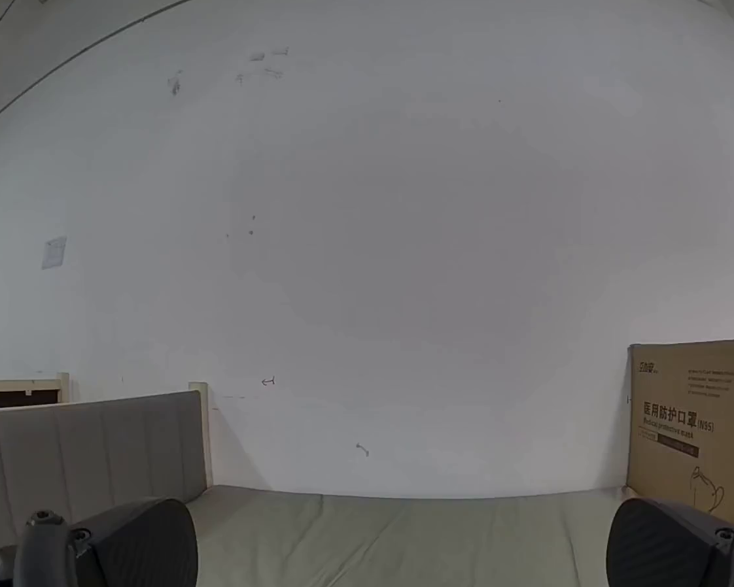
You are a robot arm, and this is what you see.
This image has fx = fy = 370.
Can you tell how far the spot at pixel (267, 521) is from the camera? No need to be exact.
about 90 cm

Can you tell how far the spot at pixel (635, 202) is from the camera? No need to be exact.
about 113 cm

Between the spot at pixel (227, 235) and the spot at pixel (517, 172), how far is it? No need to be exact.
about 110 cm

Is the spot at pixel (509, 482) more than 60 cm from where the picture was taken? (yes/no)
yes

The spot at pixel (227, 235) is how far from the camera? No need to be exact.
about 138 cm

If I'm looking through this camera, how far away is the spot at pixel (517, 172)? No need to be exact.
about 123 cm

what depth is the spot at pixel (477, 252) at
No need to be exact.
about 120 cm

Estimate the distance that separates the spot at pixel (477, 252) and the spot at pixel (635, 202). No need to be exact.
about 66 cm

